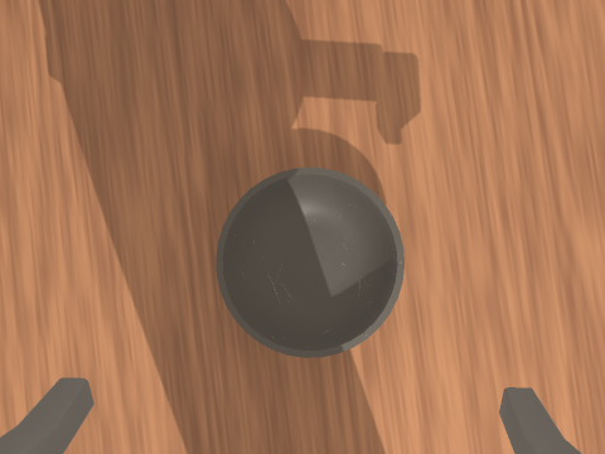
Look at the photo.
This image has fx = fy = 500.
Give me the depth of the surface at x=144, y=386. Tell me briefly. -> 24.5 centimeters, roughly.
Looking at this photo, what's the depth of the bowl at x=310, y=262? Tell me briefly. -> I'd say 23.2 centimeters.
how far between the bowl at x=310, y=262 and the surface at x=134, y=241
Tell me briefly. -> Best guess: 8.8 centimeters.
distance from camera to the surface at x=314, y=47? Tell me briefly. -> 23.9 centimeters or so.
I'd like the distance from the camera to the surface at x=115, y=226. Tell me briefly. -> I'd say 25.1 centimeters.
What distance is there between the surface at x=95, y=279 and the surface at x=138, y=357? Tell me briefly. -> I'd say 4.4 centimeters.
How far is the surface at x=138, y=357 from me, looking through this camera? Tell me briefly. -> Close to 24.6 centimeters.
